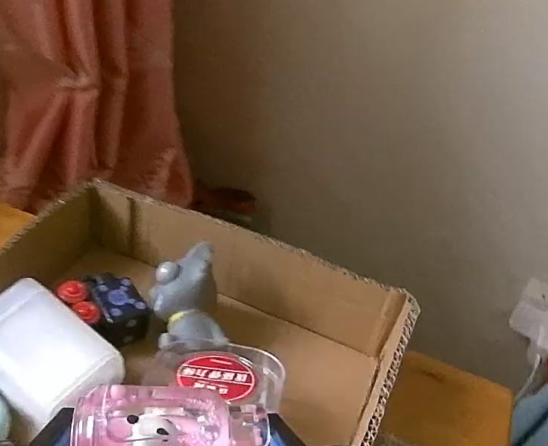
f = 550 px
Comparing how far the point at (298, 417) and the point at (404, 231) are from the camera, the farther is the point at (404, 231).
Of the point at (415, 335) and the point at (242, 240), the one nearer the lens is the point at (242, 240).
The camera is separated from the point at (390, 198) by 36 inches.
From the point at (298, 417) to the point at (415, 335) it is 29 inches.
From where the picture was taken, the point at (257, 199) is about 41 inches away.
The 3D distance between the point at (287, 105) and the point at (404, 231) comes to 11 inches.
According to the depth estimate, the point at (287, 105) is 36 inches from the camera.
